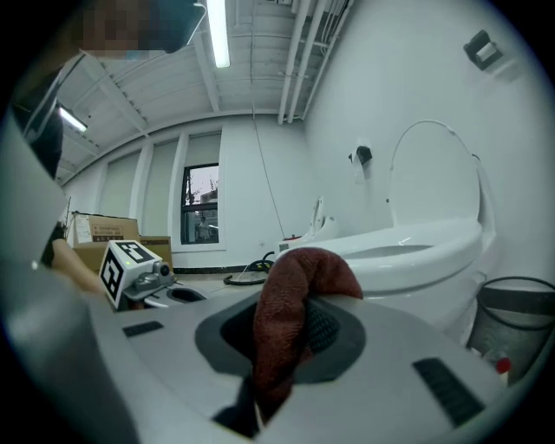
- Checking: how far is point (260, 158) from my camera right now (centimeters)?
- Approximately 203.2 cm
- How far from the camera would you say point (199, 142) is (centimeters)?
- Approximately 210.0 cm
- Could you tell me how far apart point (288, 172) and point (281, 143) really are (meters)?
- Approximately 0.592 m
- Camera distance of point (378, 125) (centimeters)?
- Approximately 74.0 cm
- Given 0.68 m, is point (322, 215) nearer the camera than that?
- Nope
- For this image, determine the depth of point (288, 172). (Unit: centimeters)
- Approximately 204.0 cm
